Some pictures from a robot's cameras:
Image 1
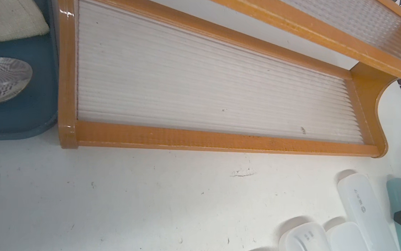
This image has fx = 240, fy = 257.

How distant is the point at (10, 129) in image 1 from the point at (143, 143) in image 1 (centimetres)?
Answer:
10.2
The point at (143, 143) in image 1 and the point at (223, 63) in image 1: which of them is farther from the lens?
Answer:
point at (223, 63) in image 1
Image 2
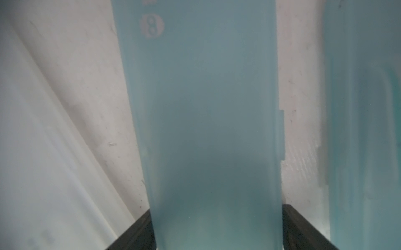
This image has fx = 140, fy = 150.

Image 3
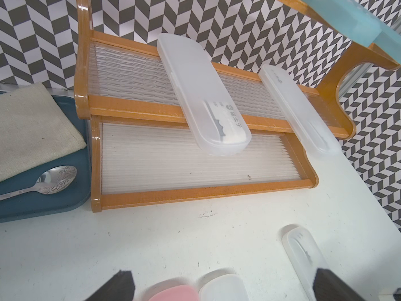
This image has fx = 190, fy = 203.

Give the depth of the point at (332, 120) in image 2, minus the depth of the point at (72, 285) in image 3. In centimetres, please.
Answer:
-15.9
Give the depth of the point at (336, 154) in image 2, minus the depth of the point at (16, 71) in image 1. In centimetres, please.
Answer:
-16.4
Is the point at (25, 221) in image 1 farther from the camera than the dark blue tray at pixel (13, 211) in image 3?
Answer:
No
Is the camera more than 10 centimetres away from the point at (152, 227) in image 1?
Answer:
Yes
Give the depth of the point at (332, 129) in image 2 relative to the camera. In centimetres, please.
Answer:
8.2
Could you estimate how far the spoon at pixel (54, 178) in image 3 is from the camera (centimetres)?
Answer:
29.1
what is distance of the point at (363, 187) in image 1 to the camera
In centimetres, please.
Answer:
36.6
